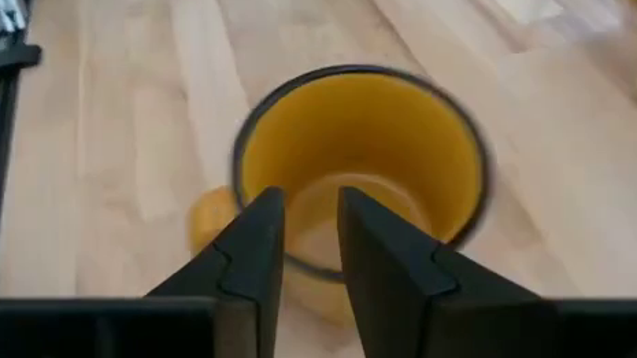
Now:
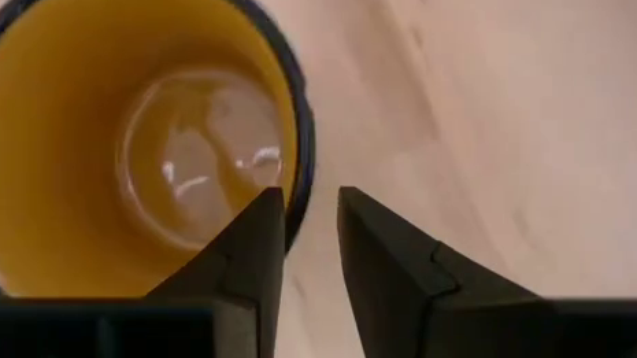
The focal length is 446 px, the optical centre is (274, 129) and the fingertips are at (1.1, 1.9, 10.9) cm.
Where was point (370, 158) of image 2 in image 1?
[493, 254]
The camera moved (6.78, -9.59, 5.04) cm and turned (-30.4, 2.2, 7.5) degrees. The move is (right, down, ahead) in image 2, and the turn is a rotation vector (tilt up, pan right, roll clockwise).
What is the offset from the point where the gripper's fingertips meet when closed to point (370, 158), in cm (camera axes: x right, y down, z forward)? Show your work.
Same point in image 1: (493, 254)
Lens distortion: small
With the camera's turn undone = (493, 254) rotated by (30.4, -2.2, -7.5) degrees = (473, -17)
Shift in y = -17 - 158 = -175 px
Pixels from centre = -17 - 129 = -146 px
Depth = (focal length · move down - pixels from centre · move ahead) / shift = (446 · (-9.59) - (-146) · 5.04) / (-175) = (-4277.14 - (-735.84)) / (-175) = -3541.3 / (-175) = 20.2 cm
Right of the camera = (x - centre x) · depth / focal length = (370 - 274) · 20.2 / 446 = 4.3 cm
Down from the camera = (y - centre y) · depth / focal length = (158 - 129) · 20.2 / 446 = 1.3 cm
Offset = (right, down, depth) - fingertips = (4.3, 1.3, 20.2) - (1.1, 1.9, 10.9) = (3.2, -0.6, 9.3) cm
Between the fingers? no
